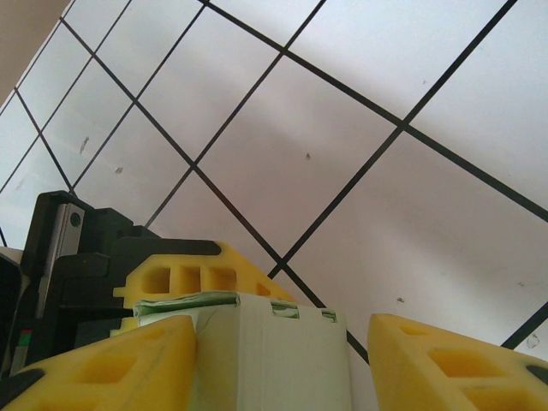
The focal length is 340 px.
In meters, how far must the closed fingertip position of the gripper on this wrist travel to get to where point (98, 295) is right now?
0.068

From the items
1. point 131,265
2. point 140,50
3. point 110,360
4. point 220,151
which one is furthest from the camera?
point 140,50

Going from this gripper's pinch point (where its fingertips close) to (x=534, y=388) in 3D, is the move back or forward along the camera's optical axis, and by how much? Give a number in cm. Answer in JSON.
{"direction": "back", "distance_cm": 3.7}

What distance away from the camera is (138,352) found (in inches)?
2.82

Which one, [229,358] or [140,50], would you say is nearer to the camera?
[229,358]

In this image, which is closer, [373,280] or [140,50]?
[373,280]

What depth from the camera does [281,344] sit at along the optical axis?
0.318 ft

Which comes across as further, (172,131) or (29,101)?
(29,101)

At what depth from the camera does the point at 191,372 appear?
90 mm

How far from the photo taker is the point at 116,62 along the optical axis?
31.6 cm

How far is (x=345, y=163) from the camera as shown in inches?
7.47

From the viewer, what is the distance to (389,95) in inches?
7.34

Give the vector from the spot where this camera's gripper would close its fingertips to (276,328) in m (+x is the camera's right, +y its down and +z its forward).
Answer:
(-0.001, 0.000, 0.005)

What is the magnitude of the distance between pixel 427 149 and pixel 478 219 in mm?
42

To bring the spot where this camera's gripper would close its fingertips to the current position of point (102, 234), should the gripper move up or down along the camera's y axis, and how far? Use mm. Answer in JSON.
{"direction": "up", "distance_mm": 23}

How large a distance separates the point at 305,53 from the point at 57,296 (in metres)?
0.192

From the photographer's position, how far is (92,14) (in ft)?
1.166

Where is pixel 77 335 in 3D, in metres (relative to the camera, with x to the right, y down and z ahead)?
(-0.068, 0.044, 0.116)

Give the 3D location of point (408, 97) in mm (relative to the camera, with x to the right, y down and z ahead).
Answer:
(72, -60, 181)

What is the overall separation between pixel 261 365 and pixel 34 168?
363 millimetres

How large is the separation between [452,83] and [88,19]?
37.1 cm

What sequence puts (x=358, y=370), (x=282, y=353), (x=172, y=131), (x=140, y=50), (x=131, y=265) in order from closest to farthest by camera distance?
(x=282, y=353)
(x=131, y=265)
(x=358, y=370)
(x=172, y=131)
(x=140, y=50)

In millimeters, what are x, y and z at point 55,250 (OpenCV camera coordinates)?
(-86, 16, 131)

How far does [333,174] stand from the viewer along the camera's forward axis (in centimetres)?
19.2

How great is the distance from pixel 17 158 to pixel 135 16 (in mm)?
201

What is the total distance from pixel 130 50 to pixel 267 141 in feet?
0.622

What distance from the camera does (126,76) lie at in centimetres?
30.4
